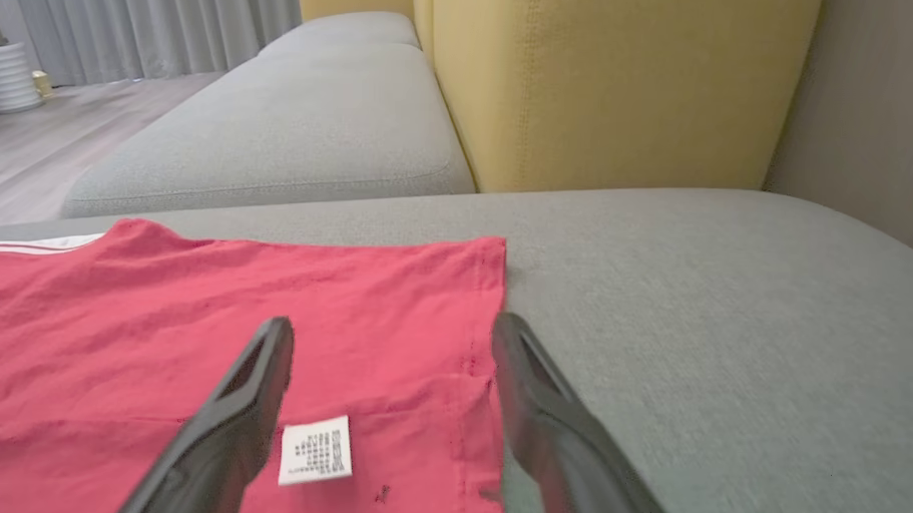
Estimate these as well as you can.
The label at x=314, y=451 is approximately 26 mm in width.
